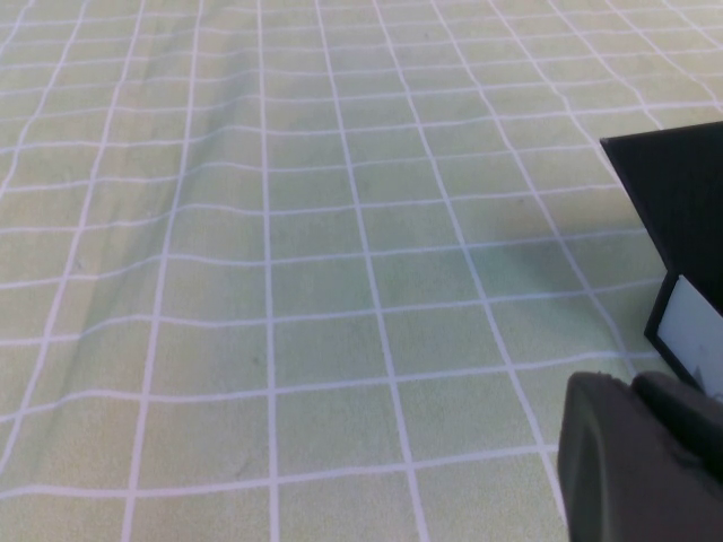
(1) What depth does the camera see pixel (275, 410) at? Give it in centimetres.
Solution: ~27.1cm.
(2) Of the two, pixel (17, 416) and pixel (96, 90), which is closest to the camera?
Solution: Pixel (17, 416).
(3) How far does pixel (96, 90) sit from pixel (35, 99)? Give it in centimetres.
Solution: ~4.0cm.
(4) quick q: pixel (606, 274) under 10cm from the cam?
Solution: No.
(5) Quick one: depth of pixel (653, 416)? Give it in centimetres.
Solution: ~9.5cm.
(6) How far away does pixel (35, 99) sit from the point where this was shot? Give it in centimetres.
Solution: ~46.8cm.
